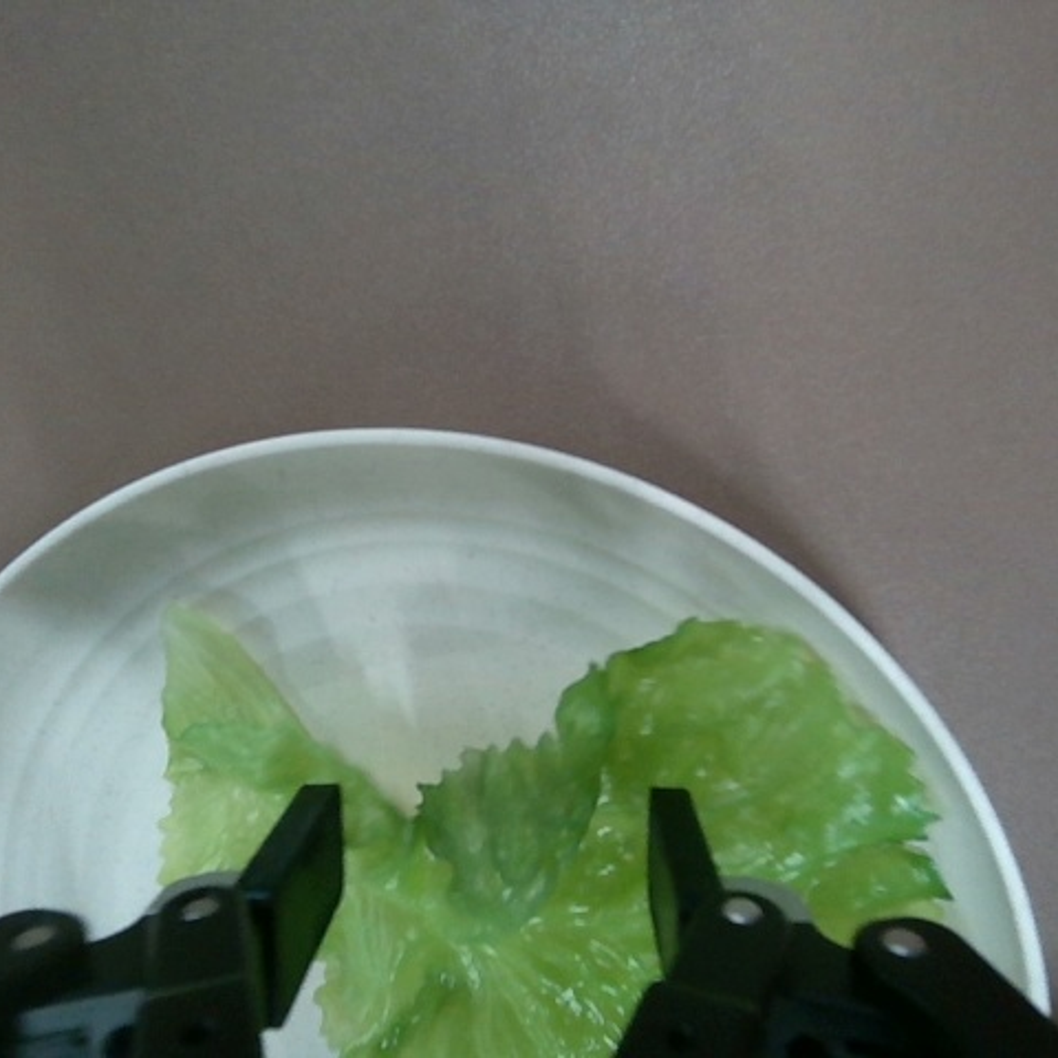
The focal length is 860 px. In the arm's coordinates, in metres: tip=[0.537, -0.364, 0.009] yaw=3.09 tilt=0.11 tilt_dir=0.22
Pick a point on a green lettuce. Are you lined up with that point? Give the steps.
Green lettuce: at (560, 871)
Where the gripper would land: (491, 861)
Gap right in the picture ≈ 0.014 m
Gap up in the picture ≈ 0.000 m
Picture right, in the arm's axes = (cos(yaw), sin(yaw)) = (cos(3.09), sin(3.09)) = (-0.999, 0.052)
Picture up, in the arm's axes = (-sin(yaw), cos(yaw)) = (-0.052, -0.999)
Move = gap right × picture right + gap up × picture up = 0.014 × (-0.999, 0.052) + 0.000 × (-0.052, -0.999) = (-0.014, 0.001) m
New position = tip + move = (0.537, -0.364) + (-0.014, 0.001) = (0.523, -0.363) m
Distance to move = √((-0.014)² + 0.001²) = 0.014 m
Lined up (within 0.02 m)? 0.014 < 0.02, so yes
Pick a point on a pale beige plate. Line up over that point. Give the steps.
Pale beige plate: at (76, 662)
Where the gripper would land: (491, 861)
Gap right in the picture ≈ -0.080 m
Gap up in the picture ≈ 0.039 m
Picture right, in the arm's axes = (cos(yaw), sin(yaw)) = (cos(3.09), sin(3.09)) = (-0.999, 0.052)
Picture up, in the arm's axes = (-sin(yaw), cos(yaw)) = (-0.052, -0.999)
Move = gap right × picture right + gap up × picture up = -0.080 × (-0.999, 0.052) + 0.039 × (-0.052, -0.999) = (0.078, -0.043) m
New position = tip + move = (0.537, -0.364) + (0.078, -0.043) = (0.615, -0.407) m
Distance to move = √(0.078² + (-0.043)²) = 0.089 m
Lined up before the move (within 0.02 m)? 0.089 ≥ 0.02, so no
